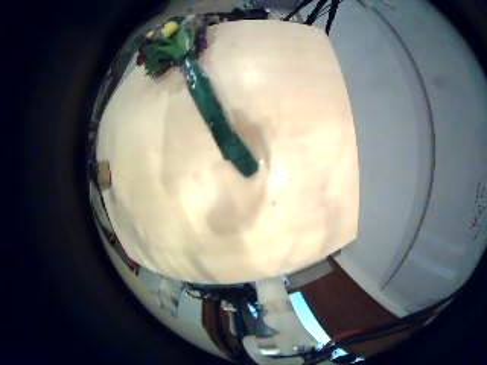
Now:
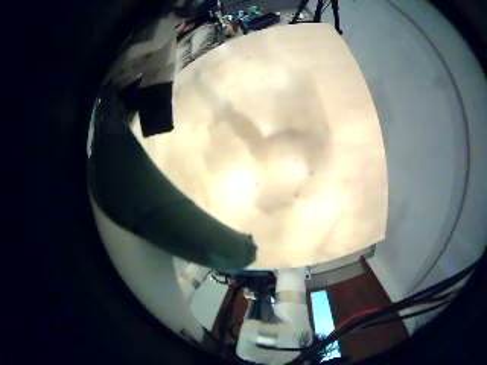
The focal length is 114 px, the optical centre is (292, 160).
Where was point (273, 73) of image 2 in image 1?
[257, 65]
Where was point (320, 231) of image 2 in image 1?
[296, 239]
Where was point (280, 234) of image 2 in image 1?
[254, 246]
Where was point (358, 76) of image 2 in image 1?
[342, 86]
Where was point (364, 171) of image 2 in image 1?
[339, 177]
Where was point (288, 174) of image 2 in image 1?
[263, 179]
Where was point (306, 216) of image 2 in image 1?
[282, 225]
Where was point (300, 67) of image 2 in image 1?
[288, 64]
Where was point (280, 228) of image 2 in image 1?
[254, 239]
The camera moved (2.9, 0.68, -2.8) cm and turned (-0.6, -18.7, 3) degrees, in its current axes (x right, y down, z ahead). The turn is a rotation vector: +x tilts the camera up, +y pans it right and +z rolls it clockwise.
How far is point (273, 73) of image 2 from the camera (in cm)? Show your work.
Same point in image 1: (257, 65)
Lens distortion: too large to triangulate
Depth by eye ~ 24.4 cm
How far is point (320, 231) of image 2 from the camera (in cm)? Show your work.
Same point in image 1: (296, 239)
Lens distortion: too large to triangulate
Depth by eye ~ 27.4 cm
